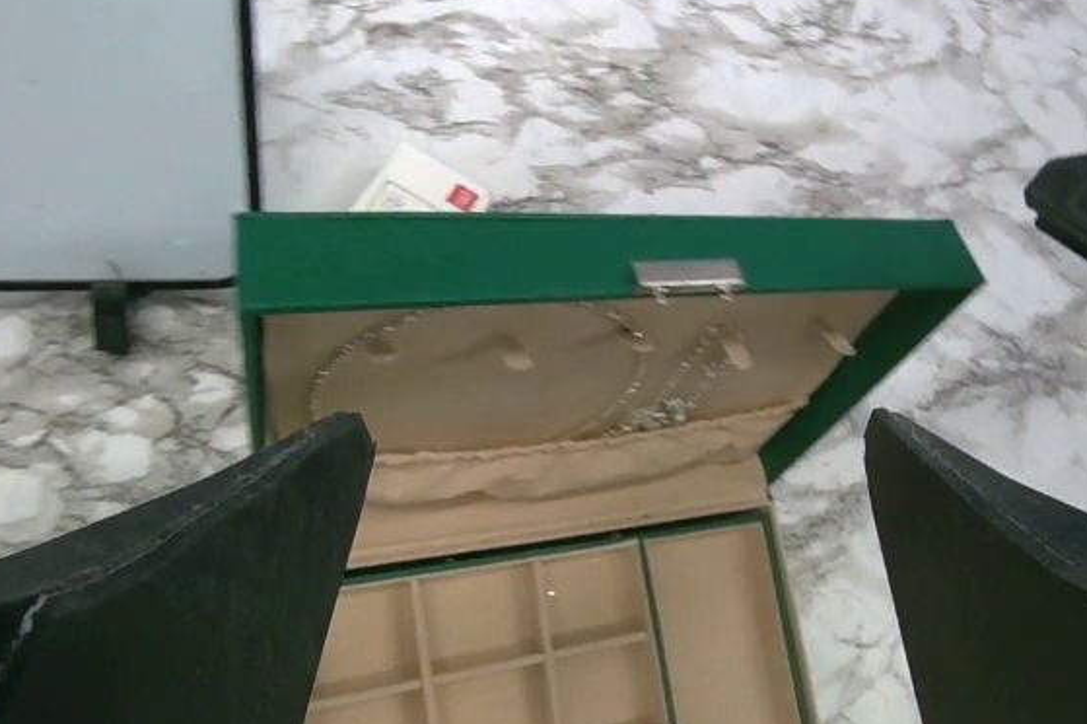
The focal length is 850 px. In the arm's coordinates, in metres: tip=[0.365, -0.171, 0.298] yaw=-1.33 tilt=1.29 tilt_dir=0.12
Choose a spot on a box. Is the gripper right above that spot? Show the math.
Box: at (594, 366)
Where the gripper would land: (419, 570)
Offset right in the picture ≈ 0.040 m
Offset up in the picture ≈ 0.060 m
Picture right, in the arm's axes = (cos(yaw), sin(yaw)) = (cos(-1.33), sin(-1.33)) = (0.238, -0.971)
Picture up, in the arm's axes = (-sin(yaw), cos(yaw)) = (0.971, 0.238)
Move = offset right × picture right + offset up × picture up = 0.040 × (0.238, -0.971) + 0.060 × (0.971, 0.238) = (0.068, -0.025) m
Goal = tip + move = (0.365, -0.171) + (0.068, -0.025) = (0.433, -0.196) m
Distance to move = √(0.068² + (-0.025)²) = 0.072 m
Lined up (within 0.02 m)? 0.072 ≥ 0.02, so no
